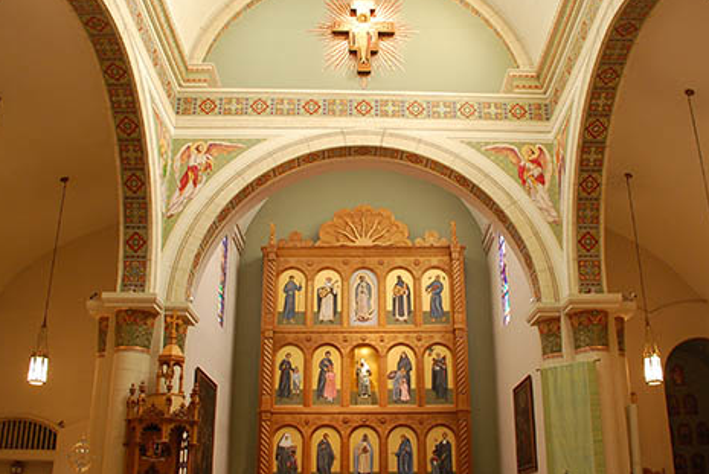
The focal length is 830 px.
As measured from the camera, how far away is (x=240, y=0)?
12.5m

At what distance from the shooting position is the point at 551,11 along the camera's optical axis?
11064 millimetres

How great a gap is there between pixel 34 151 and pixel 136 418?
4.22 metres

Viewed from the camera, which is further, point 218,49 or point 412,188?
point 412,188

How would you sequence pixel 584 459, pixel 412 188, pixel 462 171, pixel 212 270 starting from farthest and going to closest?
pixel 412 188 → pixel 212 270 → pixel 462 171 → pixel 584 459

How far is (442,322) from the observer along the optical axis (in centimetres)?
1747

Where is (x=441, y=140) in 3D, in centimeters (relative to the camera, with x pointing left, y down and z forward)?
(-119, -132, 1144)

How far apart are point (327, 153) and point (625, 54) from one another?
13.7ft

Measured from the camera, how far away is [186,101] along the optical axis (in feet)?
38.0

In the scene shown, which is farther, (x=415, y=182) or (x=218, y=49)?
(x=415, y=182)

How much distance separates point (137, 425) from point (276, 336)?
7.98 m

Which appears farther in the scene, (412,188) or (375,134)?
(412,188)

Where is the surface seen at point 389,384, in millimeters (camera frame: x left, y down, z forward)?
(-722, 3040, 17038)

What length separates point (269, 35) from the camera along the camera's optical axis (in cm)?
1239

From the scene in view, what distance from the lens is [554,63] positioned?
1111 cm

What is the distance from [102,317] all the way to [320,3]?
5785mm

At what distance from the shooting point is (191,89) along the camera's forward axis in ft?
38.2

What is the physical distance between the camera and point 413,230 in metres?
18.5

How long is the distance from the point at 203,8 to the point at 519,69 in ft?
15.1

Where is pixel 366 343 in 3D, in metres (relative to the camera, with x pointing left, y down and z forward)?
(-0.25, 2.21, 17.21)

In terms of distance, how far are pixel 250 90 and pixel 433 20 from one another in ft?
10.1

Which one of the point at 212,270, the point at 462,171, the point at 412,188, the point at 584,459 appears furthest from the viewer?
the point at 412,188

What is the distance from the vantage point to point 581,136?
10032mm
